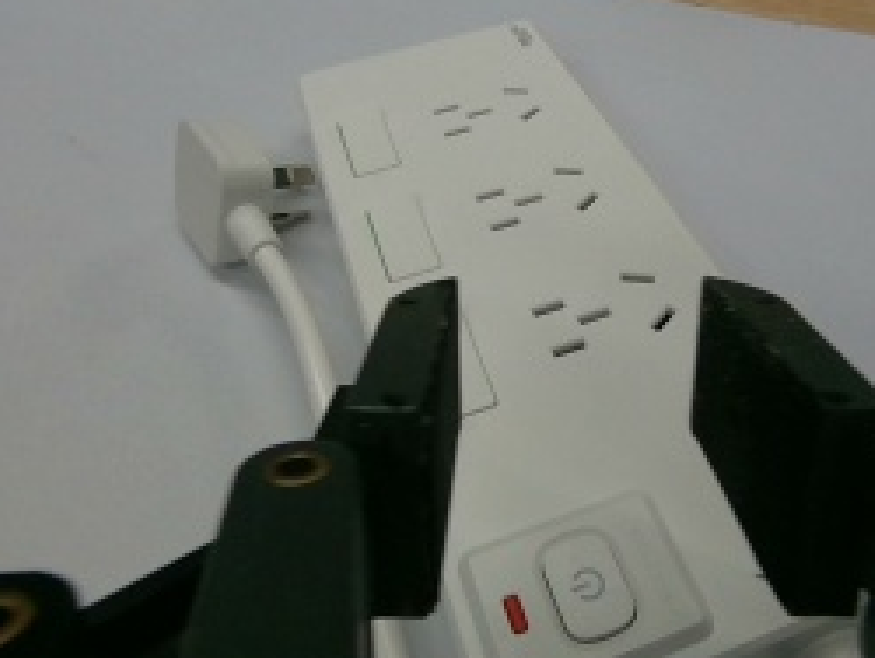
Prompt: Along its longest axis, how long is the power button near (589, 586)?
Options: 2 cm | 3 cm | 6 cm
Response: 2 cm

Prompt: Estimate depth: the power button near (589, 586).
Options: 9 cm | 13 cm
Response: 13 cm

